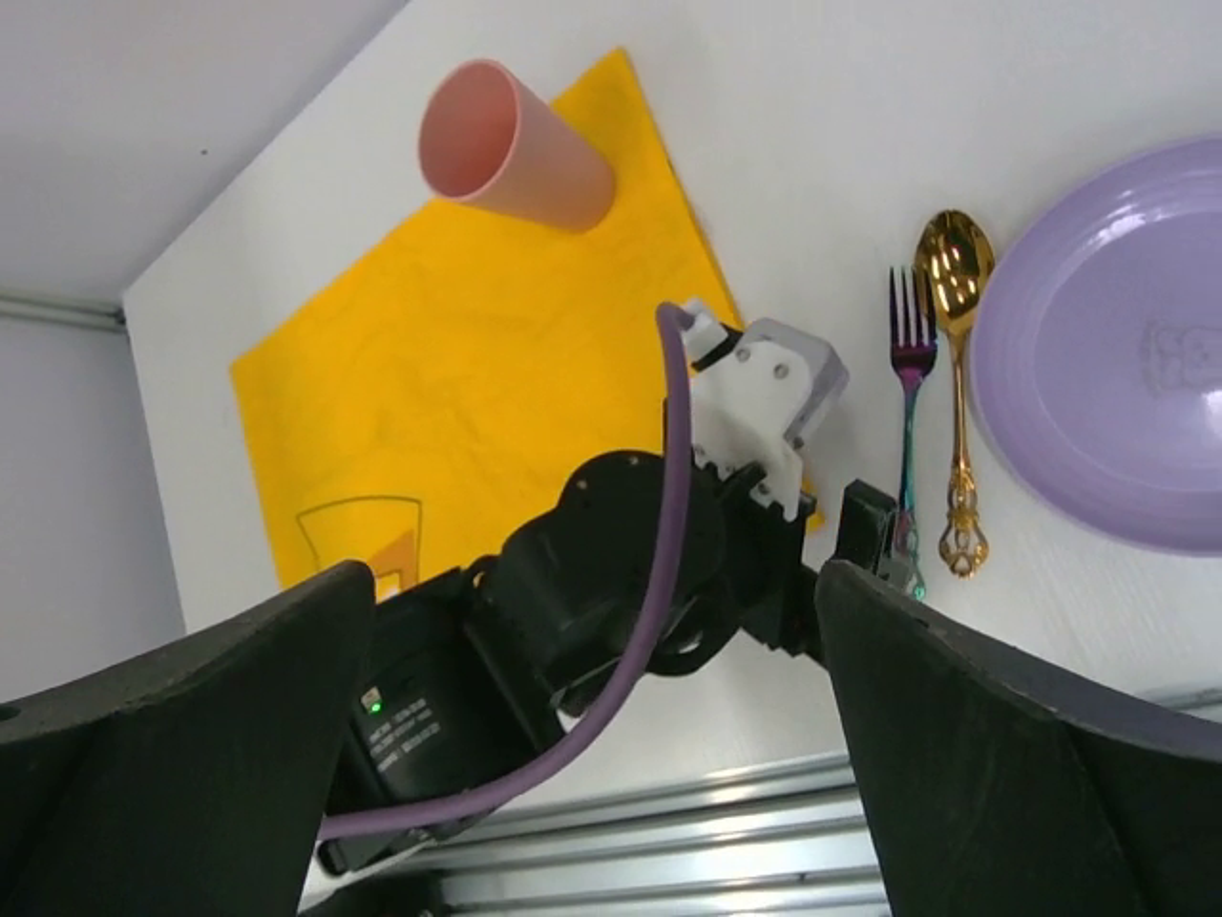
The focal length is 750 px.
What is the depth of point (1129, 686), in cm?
38.4
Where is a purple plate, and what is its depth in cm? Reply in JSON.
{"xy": [1096, 339], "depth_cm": 38.7}
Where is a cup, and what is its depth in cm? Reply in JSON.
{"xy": [489, 109], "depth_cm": 49.4}
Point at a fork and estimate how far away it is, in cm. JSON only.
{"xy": [913, 333], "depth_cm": 43.8}
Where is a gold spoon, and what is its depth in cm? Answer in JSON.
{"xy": [957, 258], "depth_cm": 40.6}
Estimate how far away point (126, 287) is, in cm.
95.7
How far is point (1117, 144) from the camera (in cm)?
38.6
